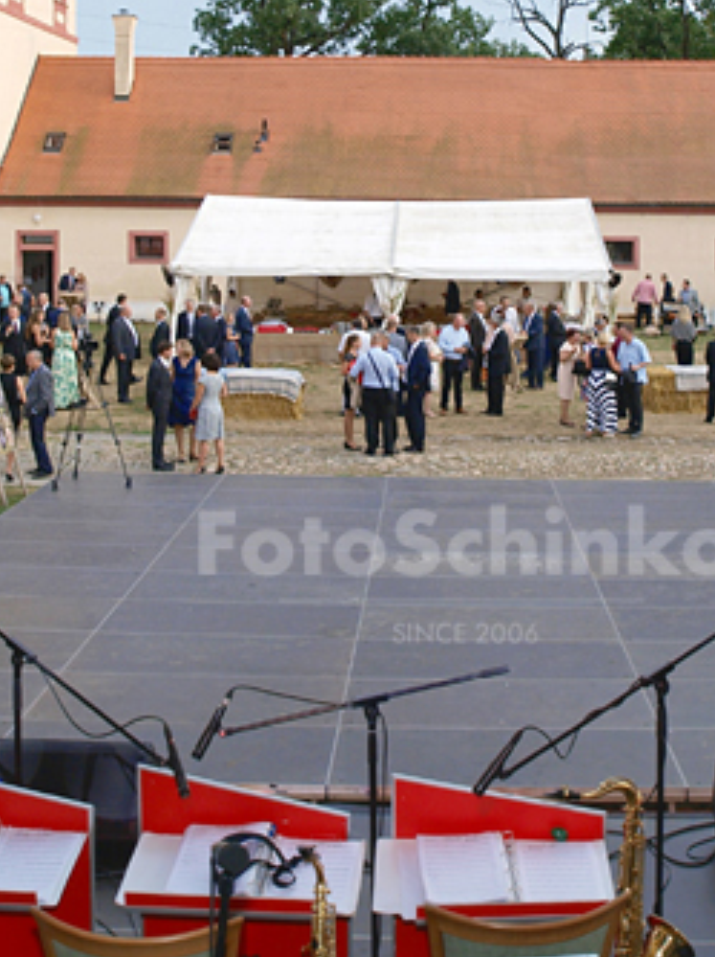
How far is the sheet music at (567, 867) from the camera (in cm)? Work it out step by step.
Opposite edges: (511, 869), (610, 869)
True size: about 31.1 cm
Apparent size = 610 - 511 = 99 px
Focal length: about 1400 px
Depth = focal length * true size / apparent size = 1400 * 31.1 / 99 = 439.8 cm
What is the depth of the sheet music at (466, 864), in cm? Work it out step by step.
Opposite edges: (419, 868), (510, 868)
True size: about 28.6 cm
Apparent size = 510 - 419 = 91 px
Depth = focal length * true size / apparent size = 1400 * 28.6 / 91 = 440.0 cm
